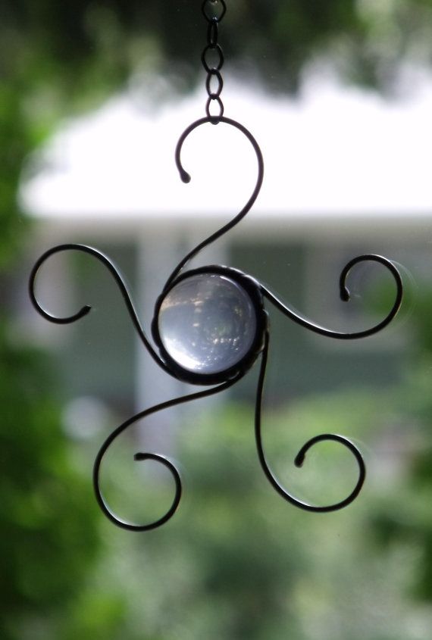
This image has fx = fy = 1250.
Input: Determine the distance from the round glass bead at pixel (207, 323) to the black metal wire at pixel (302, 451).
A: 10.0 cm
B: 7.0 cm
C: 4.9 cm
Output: C
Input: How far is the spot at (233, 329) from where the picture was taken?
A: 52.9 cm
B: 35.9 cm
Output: B
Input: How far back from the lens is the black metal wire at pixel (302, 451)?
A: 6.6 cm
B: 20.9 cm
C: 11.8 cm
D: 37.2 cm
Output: D
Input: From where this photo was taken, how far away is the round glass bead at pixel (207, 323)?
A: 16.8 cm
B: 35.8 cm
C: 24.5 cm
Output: B
